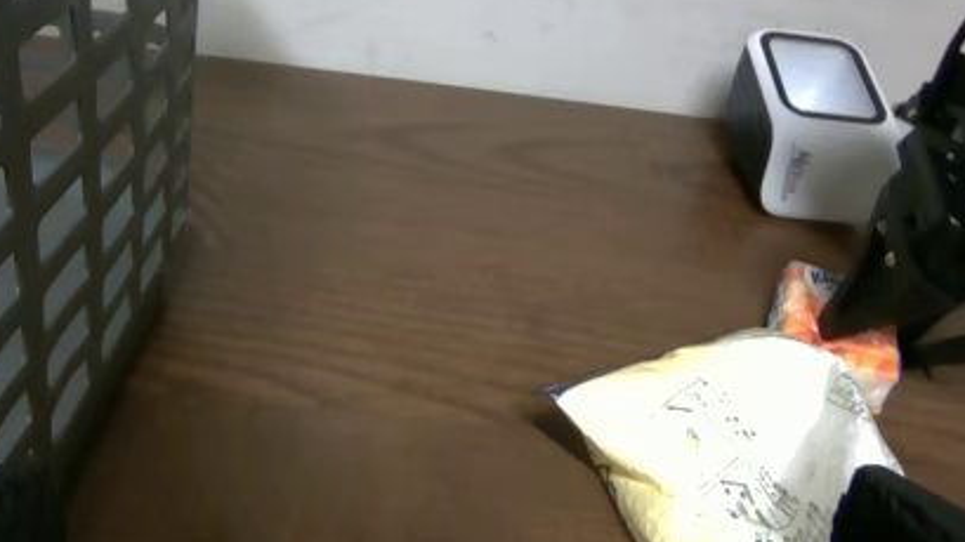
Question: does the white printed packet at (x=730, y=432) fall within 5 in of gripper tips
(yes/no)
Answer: No

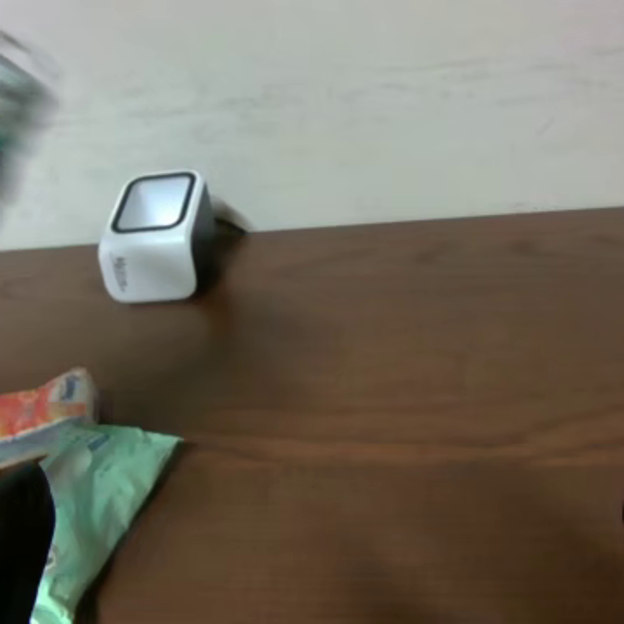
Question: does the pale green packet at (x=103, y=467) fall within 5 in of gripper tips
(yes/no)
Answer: No

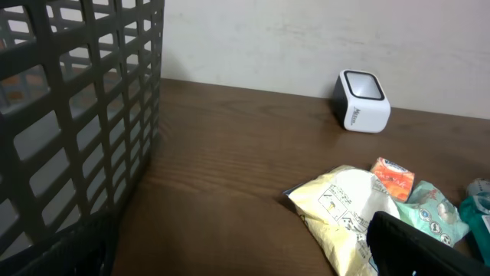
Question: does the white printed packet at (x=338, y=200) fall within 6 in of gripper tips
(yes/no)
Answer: No

